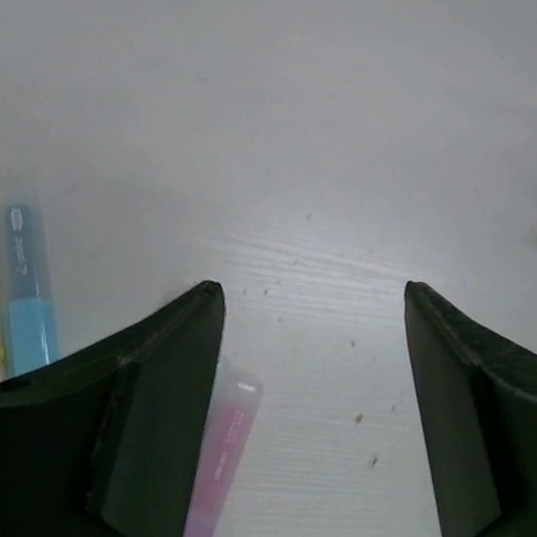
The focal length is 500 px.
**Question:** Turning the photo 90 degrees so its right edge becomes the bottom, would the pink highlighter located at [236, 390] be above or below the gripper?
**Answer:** above

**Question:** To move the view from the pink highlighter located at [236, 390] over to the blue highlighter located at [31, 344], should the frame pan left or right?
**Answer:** left

